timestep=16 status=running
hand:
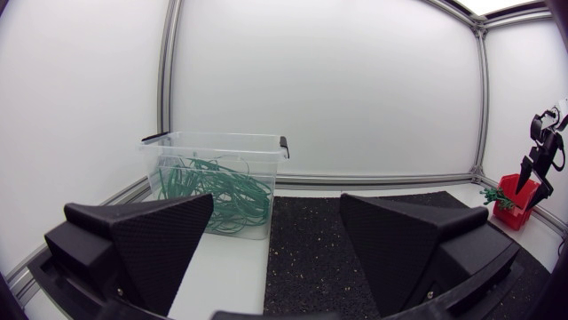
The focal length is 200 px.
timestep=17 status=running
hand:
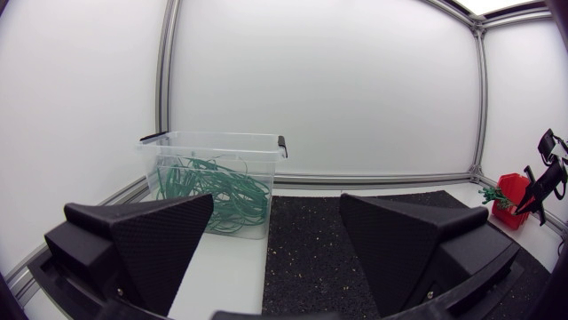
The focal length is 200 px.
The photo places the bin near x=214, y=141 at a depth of 477 mm.
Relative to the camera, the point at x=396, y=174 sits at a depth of 637 mm.
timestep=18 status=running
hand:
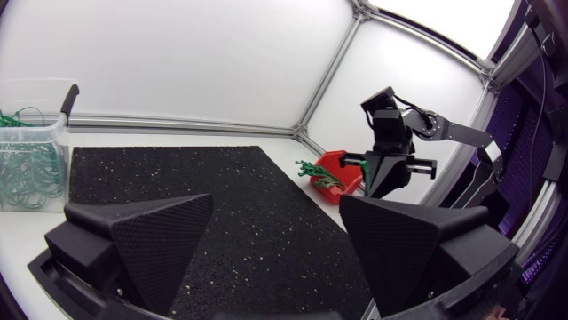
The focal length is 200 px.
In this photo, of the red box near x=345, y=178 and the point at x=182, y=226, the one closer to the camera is the point at x=182, y=226.
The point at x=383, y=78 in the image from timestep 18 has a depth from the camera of 777 mm.
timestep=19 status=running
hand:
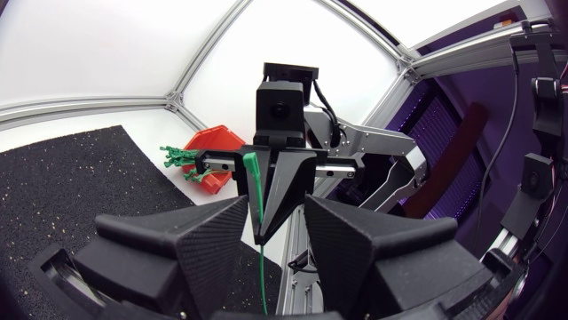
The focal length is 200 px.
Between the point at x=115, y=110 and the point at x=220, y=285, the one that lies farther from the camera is the point at x=115, y=110.
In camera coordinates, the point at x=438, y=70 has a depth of 479 mm.
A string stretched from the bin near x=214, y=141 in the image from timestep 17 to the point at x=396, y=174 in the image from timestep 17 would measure 624 mm.
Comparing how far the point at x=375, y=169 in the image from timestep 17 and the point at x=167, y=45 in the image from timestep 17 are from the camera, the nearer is the point at x=167, y=45 in the image from timestep 17.
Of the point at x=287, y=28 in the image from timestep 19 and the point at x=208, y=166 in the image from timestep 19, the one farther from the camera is the point at x=287, y=28 in the image from timestep 19.
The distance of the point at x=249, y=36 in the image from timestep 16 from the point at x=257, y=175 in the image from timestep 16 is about 470 mm.
